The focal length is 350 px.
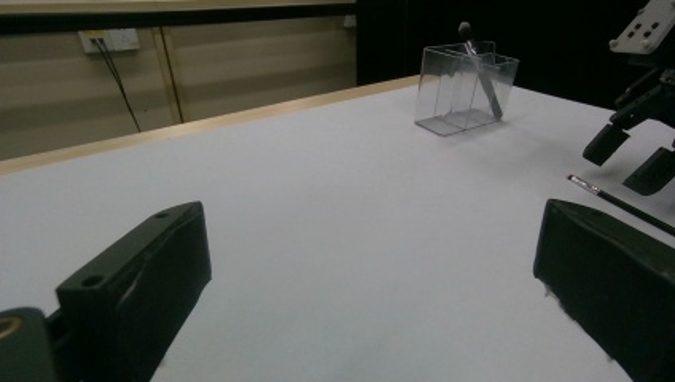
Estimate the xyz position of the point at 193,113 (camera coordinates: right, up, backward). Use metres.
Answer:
(-0.632, 0.340, -1.517)

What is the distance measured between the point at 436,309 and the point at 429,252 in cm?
5.4

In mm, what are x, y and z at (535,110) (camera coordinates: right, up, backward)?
(316, 127, -543)

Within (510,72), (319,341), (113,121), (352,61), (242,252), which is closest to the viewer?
(319,341)

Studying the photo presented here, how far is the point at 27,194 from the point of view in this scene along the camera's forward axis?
316 mm

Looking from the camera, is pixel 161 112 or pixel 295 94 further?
pixel 295 94

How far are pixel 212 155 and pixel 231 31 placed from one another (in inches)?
50.83

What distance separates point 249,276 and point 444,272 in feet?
0.46

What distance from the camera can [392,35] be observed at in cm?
142.9

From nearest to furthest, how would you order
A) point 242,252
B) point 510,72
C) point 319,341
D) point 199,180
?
point 319,341 → point 242,252 → point 199,180 → point 510,72

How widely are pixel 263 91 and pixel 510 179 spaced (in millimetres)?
1504

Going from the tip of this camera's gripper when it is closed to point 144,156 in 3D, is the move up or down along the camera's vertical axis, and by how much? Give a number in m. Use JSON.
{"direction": "up", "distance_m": 0.045}

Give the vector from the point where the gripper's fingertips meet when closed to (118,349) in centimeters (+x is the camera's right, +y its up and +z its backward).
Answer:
(-4.6, -1.9, 5.7)

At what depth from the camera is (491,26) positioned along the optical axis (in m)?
1.12

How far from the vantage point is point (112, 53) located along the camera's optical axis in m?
1.23

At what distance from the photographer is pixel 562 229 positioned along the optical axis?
8.6 cm

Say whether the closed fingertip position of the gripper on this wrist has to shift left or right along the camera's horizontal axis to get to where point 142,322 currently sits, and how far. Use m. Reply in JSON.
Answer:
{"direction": "left", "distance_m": 0.045}

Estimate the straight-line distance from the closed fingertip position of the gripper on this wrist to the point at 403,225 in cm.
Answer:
18.7

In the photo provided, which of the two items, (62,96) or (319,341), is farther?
(62,96)

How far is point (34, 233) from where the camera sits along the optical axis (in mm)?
271

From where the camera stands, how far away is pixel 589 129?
0.48 meters

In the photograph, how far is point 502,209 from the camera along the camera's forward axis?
315 millimetres

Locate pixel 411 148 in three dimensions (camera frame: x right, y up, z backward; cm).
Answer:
(9.1, 5.1, -41.7)

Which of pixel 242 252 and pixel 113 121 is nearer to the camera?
pixel 242 252

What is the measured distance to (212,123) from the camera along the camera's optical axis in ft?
1.72

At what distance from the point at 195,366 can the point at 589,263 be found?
188mm

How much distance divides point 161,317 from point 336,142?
37.1cm
